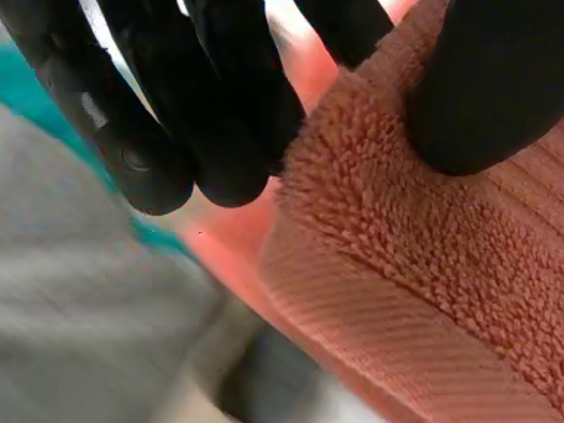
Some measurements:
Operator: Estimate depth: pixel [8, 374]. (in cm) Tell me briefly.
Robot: Relative to the camera, pixel [8, 374] sits at a depth of 21.9 cm.
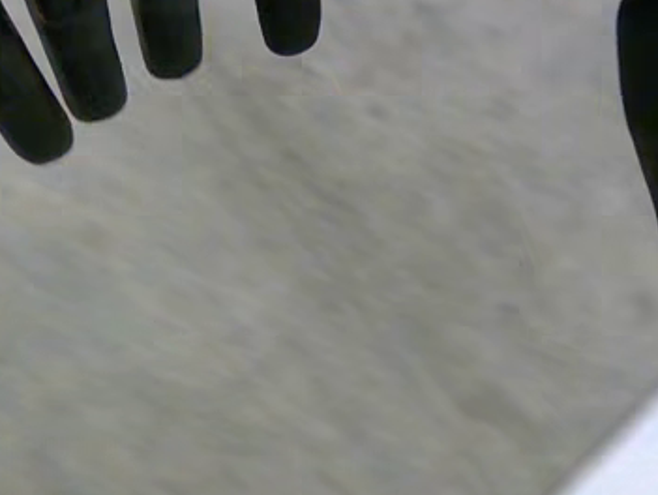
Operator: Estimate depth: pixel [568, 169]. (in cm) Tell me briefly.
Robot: Relative to the camera, pixel [568, 169] sits at a depth of 67.4 cm.
